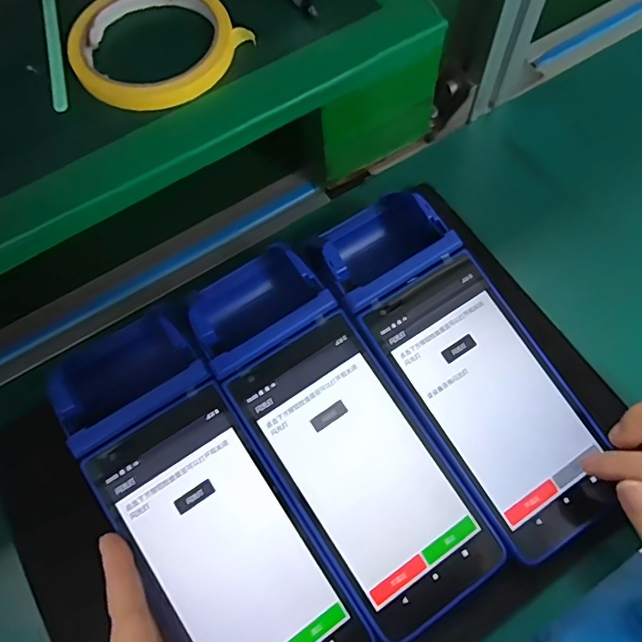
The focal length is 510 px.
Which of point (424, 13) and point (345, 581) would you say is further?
point (424, 13)

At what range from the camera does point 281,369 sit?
0.28m

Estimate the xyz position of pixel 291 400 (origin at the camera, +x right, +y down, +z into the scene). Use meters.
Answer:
(-0.016, 0.043, 0.281)

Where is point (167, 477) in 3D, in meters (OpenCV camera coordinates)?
(-0.079, 0.082, 0.269)

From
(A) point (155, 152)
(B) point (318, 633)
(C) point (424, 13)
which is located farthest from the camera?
(A) point (155, 152)

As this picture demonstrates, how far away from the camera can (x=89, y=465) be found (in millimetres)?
264

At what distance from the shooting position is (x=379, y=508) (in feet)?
0.89

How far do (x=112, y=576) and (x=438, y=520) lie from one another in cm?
16.3

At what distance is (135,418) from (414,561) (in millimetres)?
164

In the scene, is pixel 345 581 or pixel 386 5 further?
pixel 386 5

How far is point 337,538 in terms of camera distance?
266 mm

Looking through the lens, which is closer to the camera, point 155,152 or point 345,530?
point 345,530

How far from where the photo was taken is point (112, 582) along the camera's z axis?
243 mm

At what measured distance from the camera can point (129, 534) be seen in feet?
0.84

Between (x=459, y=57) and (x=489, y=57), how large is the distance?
2.9 centimetres

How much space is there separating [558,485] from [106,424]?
0.24 m

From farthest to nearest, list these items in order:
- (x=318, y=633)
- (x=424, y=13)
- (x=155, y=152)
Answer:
(x=155, y=152) → (x=424, y=13) → (x=318, y=633)

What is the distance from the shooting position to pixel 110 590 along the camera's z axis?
241 millimetres

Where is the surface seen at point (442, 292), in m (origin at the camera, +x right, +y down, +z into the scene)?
(0.071, -0.017, 0.296)

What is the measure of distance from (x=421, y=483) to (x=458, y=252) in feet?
0.44

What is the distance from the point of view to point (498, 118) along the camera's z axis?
403 millimetres

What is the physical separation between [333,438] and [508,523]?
0.335 feet

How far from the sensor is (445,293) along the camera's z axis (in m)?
0.30
